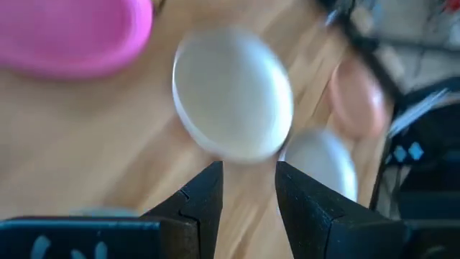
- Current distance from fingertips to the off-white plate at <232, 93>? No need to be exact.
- Close to 0.26 meters.
